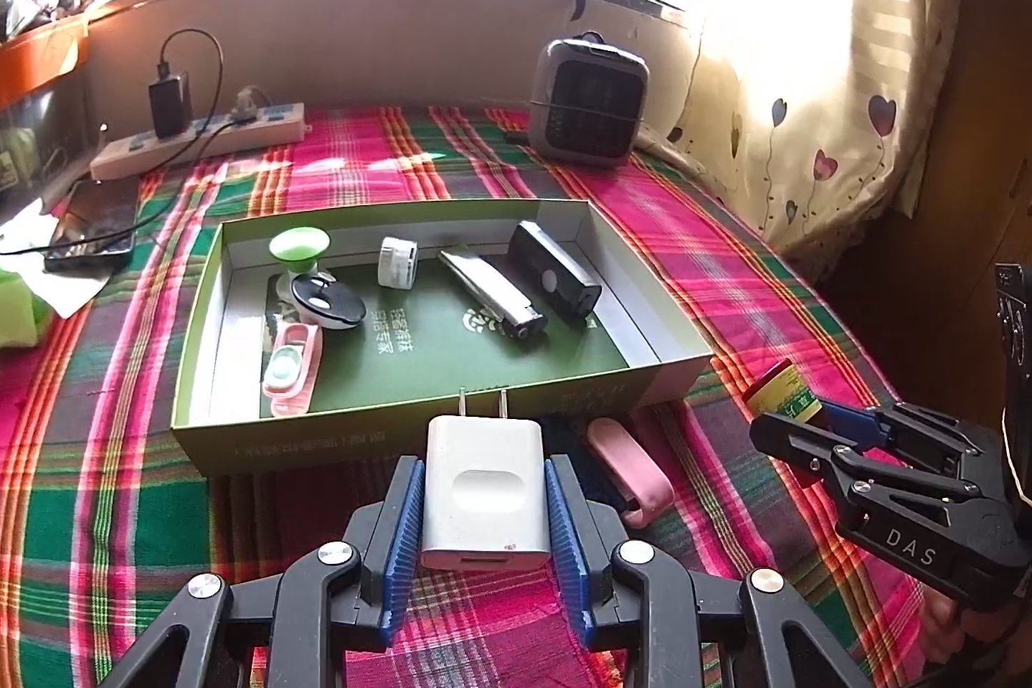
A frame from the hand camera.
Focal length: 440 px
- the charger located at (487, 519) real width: 30 mm
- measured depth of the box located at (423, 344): 223 mm
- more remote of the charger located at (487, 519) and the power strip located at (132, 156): The power strip
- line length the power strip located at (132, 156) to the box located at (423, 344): 404 mm
